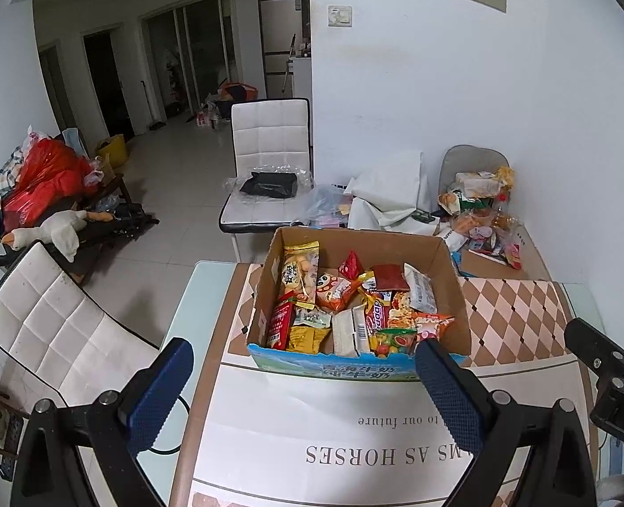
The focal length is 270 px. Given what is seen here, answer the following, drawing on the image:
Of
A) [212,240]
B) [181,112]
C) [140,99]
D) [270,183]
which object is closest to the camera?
[270,183]

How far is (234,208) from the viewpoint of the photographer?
117.9 centimetres

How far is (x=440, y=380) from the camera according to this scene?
3.36 inches

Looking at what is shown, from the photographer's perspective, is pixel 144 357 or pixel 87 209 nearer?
pixel 144 357

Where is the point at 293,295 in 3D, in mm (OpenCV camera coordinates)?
(-32, 74, 475)

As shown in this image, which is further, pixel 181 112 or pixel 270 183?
pixel 181 112

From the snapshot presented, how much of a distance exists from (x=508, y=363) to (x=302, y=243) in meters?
0.48

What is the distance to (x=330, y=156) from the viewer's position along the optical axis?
1133 mm

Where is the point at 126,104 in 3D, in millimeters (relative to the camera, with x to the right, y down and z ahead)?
(-2838, -2349, 3033)

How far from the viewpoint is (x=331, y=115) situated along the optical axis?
1001mm

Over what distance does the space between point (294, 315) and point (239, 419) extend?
0.20m

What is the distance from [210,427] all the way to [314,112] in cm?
108.3

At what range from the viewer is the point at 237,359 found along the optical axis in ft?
1.42

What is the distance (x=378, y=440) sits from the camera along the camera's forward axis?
0.34 metres

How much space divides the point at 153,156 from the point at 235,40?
6.152 ft

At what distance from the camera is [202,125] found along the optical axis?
3168 millimetres

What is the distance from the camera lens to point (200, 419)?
0.35m

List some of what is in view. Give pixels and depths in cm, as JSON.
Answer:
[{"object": "open cardboard box", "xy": [446, 265], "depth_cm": 45.6}]
